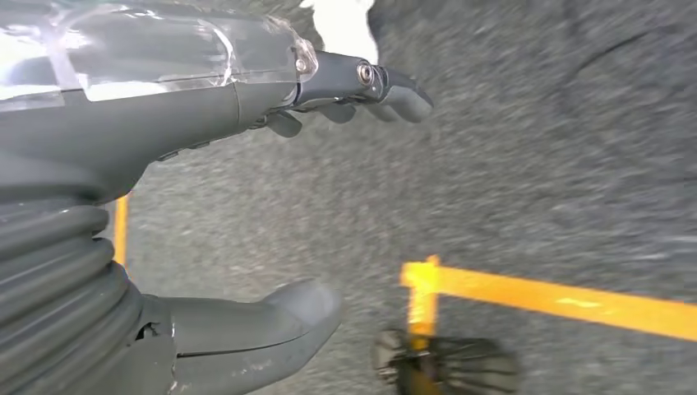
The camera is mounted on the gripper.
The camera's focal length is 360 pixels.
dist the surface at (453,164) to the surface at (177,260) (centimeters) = 68
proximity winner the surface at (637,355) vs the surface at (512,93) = surface at (637,355)
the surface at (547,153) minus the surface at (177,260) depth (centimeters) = -36
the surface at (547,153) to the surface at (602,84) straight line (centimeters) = 11
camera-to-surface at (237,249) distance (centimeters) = 76
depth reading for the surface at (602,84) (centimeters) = 47
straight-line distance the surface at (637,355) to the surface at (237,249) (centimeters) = 68
